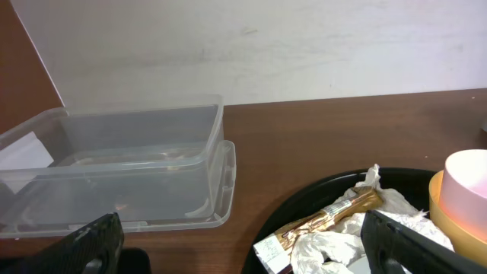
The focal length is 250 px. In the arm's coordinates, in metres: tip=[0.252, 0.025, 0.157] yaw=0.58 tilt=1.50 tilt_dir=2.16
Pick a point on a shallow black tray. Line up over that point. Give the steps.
Shallow black tray: at (408, 180)
Going straight down, the gripper lands: below the picture
Offset right in the picture ~ 0.199 m
Offset up in the picture ~ 0.184 m
Picture right, in the arm's axes = (cos(yaw), sin(yaw)) = (cos(0.58), sin(0.58)) = (0.836, 0.548)
Picture up, in the arm's axes = (-sin(yaw), cos(yaw)) = (-0.548, 0.836)
Move = offset right * picture right + offset up * picture up = 0.199 * (0.836, 0.548) + 0.184 * (-0.548, 0.836) = (0.066, 0.263) m
Target = tip + move = (0.252, 0.025) + (0.066, 0.263) = (0.318, 0.288) m
Length of the move = sqrt(0.066**2 + 0.263**2) = 0.271 m
Lined up to begin with (within 0.02 m)? 0.271 >= 0.02, so no
